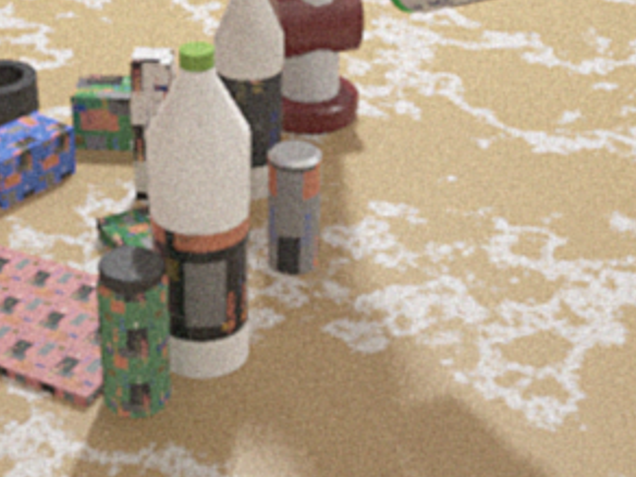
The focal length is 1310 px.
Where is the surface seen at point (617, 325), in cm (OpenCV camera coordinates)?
(28.3, 8.2, 131.4)

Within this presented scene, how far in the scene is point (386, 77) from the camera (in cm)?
178.6

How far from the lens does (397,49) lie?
1.867 metres

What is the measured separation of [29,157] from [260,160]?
262 mm

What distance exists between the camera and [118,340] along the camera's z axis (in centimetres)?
111.1

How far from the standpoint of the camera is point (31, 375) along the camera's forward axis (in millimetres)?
1188

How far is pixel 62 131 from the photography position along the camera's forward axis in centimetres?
149.3

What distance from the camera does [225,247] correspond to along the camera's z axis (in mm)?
1150

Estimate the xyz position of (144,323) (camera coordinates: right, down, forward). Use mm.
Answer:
(-145, 72, 1104)

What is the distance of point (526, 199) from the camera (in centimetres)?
151.6

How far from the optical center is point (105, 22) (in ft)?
6.343

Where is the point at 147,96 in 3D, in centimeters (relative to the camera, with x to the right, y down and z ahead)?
(-18.5, -15.4, 141.7)

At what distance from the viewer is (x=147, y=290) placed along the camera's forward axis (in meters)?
1.092
